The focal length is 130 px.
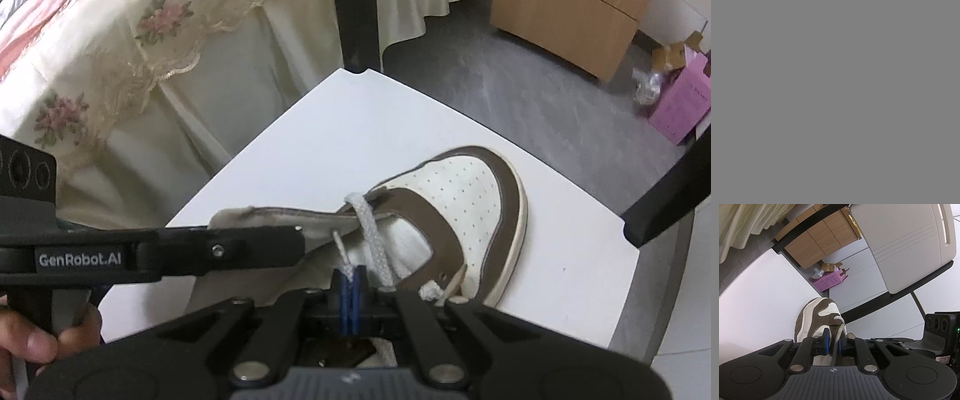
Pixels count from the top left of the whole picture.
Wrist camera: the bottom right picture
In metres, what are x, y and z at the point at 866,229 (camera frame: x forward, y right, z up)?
(0.244, 0.061, 0.161)

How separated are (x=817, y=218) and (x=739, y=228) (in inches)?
12.98

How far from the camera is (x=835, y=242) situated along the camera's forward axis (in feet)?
2.879

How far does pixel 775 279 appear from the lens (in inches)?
8.44

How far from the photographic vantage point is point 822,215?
0.205m

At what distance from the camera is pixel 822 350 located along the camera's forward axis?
94 mm

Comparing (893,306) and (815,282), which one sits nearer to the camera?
(893,306)

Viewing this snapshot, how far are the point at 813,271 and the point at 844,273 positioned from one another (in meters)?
0.311

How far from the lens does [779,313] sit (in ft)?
0.637

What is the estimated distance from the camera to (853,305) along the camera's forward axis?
96.4 cm

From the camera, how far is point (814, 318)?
202 millimetres

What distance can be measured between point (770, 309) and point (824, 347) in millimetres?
132

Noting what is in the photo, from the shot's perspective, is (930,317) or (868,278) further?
(868,278)

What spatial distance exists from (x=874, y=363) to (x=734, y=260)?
0.757 metres

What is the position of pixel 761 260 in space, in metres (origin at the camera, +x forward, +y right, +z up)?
(0.193, -0.145, 0.079)

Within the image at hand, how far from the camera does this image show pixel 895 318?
27.87 inches

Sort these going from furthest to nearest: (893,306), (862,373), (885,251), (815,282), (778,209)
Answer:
(815,282)
(893,306)
(778,209)
(885,251)
(862,373)

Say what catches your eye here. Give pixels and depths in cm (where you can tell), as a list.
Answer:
- pink box (830, 281): 117.0 cm
- wooden drawer cabinet (818, 240): 85.1 cm
- grey-white lace (839, 330)
